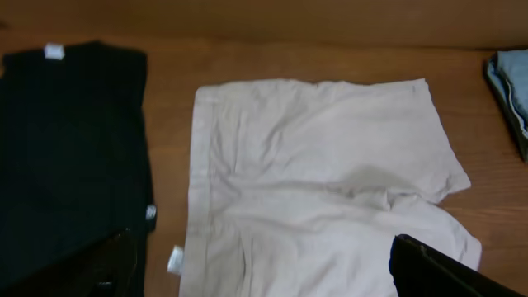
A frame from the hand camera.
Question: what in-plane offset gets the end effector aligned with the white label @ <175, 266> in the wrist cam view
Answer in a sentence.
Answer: To face the white label @ <175, 266> head-on, the hand should translate 158 mm to the left and 319 mm down.

